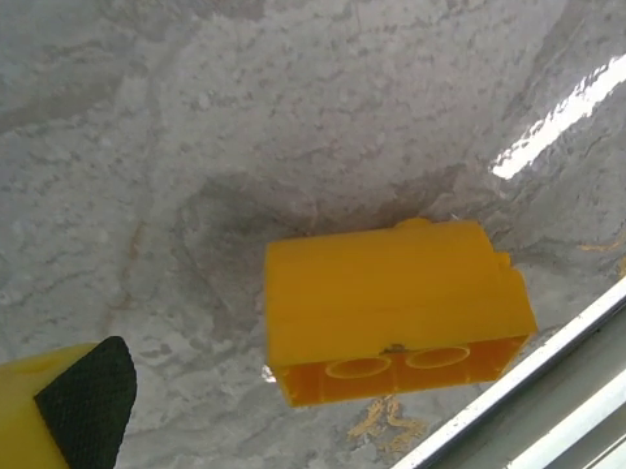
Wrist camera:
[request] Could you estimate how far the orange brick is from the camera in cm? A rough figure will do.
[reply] It's about 9 cm away.
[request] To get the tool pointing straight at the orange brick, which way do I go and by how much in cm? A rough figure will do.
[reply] 0 cm right and 1 cm up should do it.
